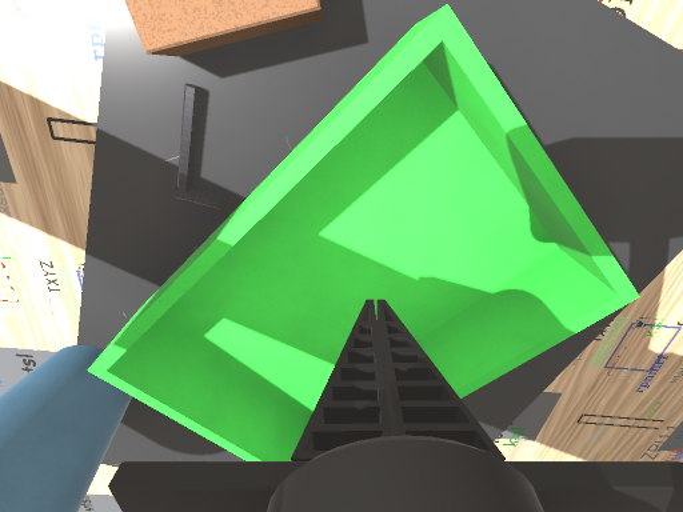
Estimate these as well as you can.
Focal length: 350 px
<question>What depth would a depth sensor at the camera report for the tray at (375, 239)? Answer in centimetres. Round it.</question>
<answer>17</answer>
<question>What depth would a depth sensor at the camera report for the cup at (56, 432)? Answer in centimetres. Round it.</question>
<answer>16</answer>
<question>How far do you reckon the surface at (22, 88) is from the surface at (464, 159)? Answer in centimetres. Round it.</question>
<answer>19</answer>
